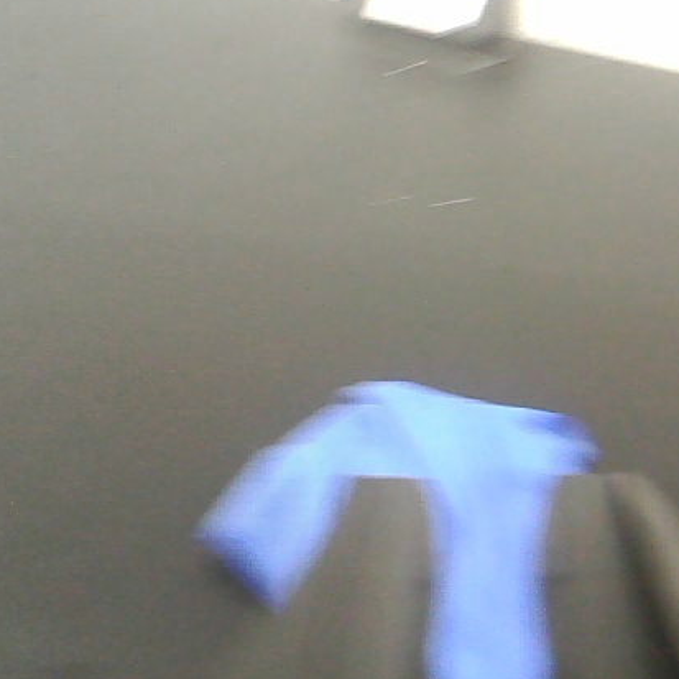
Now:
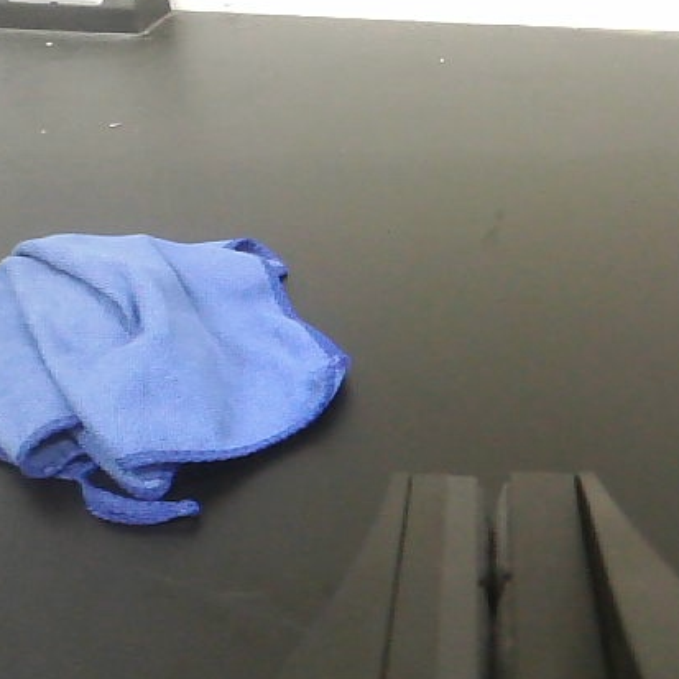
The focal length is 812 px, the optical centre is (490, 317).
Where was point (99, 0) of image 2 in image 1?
[457, 31]
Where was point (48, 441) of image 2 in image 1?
hidden
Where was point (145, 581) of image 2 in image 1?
out of view
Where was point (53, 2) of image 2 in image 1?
[416, 26]
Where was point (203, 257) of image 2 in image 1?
[525, 433]
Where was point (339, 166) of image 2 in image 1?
[660, 308]
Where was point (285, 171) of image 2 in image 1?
[606, 304]
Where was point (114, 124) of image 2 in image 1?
[455, 200]
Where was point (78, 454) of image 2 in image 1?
hidden
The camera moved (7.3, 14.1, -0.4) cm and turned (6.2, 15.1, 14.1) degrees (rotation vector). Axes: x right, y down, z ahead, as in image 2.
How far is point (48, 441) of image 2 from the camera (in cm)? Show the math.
In image 1: hidden, so can't triangulate
Depth by eye ≈ 30.6 cm
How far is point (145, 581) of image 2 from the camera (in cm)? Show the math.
In image 1: out of view, so can't triangulate
Depth by eye ≈ 26.8 cm
